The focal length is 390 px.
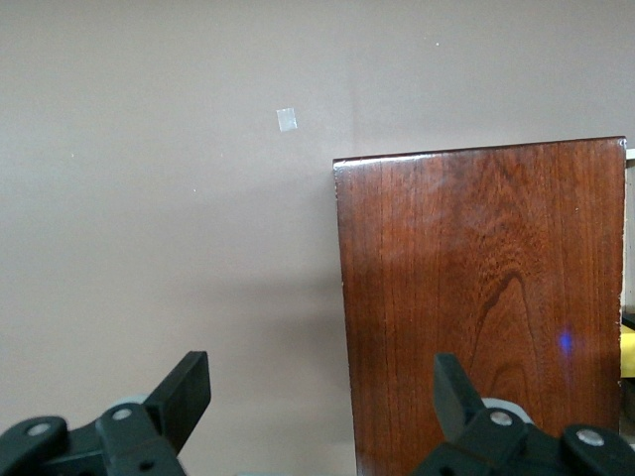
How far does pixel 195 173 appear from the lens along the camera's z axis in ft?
1.809

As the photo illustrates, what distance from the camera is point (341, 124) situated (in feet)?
1.767

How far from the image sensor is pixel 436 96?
0.531 meters

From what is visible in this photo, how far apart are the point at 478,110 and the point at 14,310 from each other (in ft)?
2.461

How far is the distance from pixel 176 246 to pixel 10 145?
278 millimetres

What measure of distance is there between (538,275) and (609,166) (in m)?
0.113

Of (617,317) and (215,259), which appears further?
(215,259)

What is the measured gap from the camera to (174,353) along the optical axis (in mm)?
589

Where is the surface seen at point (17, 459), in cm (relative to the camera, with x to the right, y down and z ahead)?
(-7.2, 5.2, 9.1)

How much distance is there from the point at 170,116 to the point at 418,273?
0.412m

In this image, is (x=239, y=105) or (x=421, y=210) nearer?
(x=421, y=210)

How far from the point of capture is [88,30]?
529mm

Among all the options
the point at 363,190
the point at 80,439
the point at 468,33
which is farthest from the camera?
the point at 468,33

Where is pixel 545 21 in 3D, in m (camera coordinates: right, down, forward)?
(0.303, -0.299, 0.515)

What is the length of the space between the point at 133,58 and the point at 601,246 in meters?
0.608

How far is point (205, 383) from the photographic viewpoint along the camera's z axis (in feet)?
0.500

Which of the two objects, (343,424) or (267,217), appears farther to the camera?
(343,424)

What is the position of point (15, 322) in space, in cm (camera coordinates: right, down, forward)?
(-47.1, 12.4, 58.8)

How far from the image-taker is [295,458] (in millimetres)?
608

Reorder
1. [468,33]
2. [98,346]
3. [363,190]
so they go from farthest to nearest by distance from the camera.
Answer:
[98,346] > [468,33] > [363,190]

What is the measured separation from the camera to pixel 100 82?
21.16 inches

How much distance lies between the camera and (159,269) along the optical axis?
0.572 m

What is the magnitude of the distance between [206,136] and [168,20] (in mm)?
164
